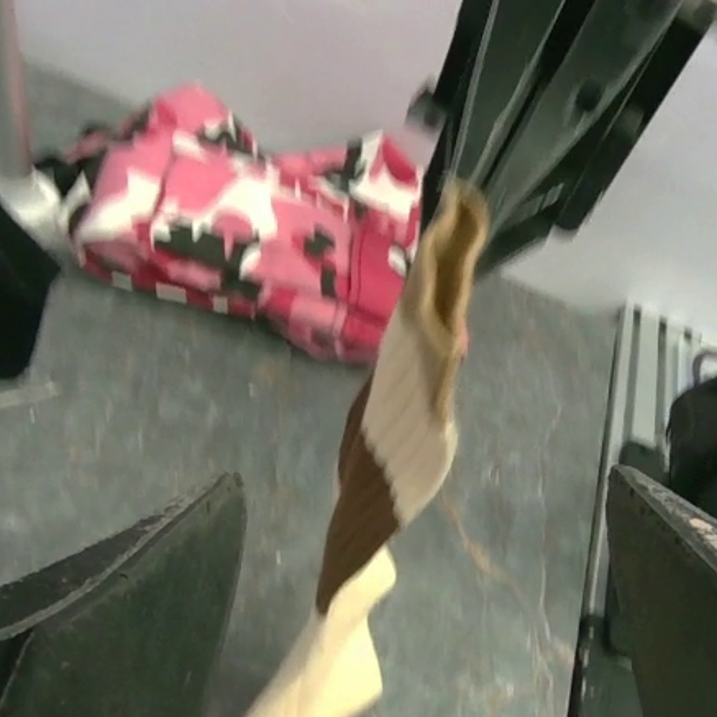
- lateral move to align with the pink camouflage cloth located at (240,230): left: 13.8 centimeters
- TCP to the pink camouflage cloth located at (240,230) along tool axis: 34.7 centimeters
